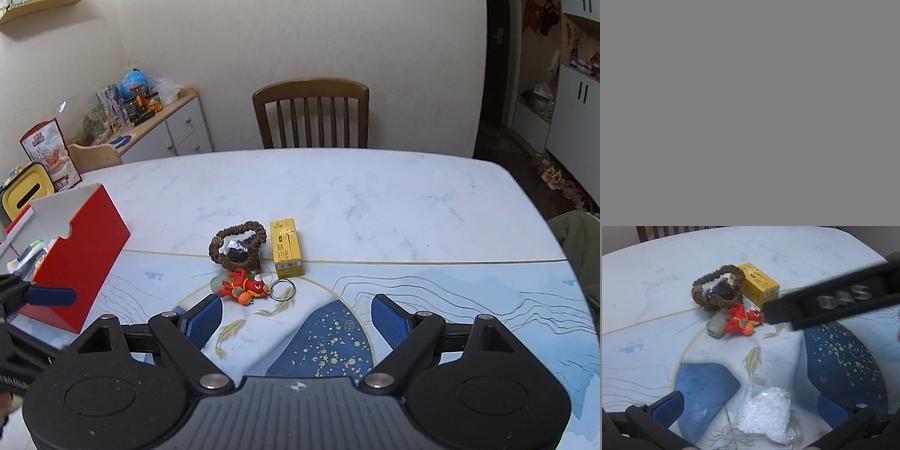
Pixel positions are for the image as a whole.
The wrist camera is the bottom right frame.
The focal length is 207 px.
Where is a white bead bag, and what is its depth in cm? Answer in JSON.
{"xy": [765, 415], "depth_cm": 16.7}
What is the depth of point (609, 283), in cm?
31.5
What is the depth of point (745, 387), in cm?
20.5
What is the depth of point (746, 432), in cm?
16.6
